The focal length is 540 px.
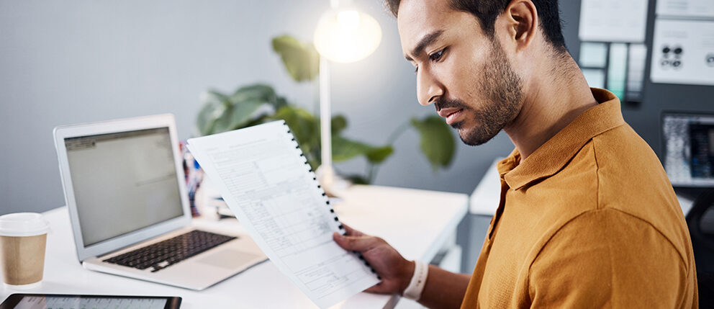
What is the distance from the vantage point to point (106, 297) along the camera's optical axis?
79 cm

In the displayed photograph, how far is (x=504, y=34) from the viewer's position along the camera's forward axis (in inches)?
28.5

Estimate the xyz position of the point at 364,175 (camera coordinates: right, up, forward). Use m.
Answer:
(0.04, -0.11, 2.75)

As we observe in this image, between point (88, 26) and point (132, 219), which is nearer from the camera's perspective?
point (132, 219)

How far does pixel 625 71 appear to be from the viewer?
7.43 feet

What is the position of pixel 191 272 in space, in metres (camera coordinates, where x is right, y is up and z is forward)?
(-0.29, -0.20, 0.93)

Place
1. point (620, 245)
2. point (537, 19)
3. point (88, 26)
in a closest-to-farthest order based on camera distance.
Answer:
point (620, 245) → point (537, 19) → point (88, 26)

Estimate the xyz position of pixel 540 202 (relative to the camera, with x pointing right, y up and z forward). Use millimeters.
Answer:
(229, -60, 669)

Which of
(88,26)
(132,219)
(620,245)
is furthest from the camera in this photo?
(88,26)

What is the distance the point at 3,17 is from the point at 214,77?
3.52 feet

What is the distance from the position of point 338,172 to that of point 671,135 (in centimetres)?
151

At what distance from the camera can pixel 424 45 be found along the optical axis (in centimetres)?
76

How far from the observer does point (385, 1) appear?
3.01ft

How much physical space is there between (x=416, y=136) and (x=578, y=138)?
76.1 inches

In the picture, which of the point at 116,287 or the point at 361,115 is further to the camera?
the point at 361,115

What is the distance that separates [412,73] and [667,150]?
3.65 ft

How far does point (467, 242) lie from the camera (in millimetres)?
2645

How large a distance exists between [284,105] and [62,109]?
0.85 meters

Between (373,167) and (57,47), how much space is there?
1.48 metres

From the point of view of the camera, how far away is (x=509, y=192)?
30.7 inches

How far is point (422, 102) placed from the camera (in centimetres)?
79

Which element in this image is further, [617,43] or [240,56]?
[240,56]

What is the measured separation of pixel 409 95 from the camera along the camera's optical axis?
101 inches
